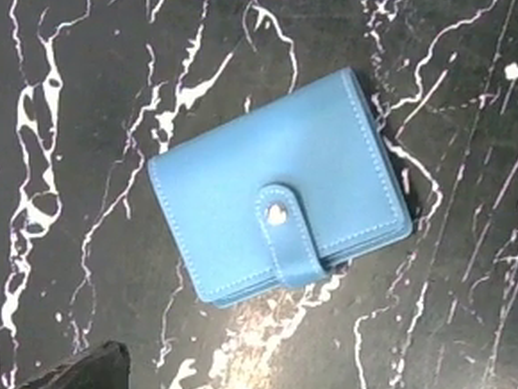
- width of the card holder in scene: 10 centimeters.
- camera-to-card holder distance: 31 centimeters.
